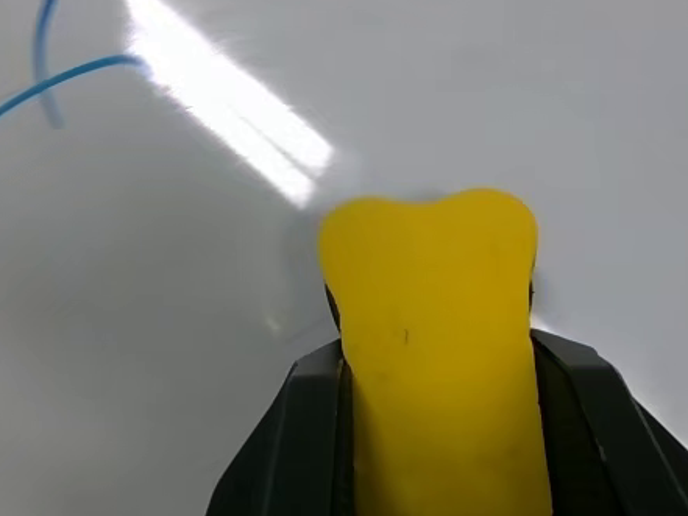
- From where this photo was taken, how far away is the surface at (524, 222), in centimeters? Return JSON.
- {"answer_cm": 9.8}
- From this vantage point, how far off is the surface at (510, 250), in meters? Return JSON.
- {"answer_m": 0.094}
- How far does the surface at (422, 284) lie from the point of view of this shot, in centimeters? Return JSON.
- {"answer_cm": 9.1}
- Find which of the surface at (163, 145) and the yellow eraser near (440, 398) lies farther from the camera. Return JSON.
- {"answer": "surface at (163, 145)"}
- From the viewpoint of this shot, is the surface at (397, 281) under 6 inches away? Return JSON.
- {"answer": true}
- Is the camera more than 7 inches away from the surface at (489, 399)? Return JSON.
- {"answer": false}
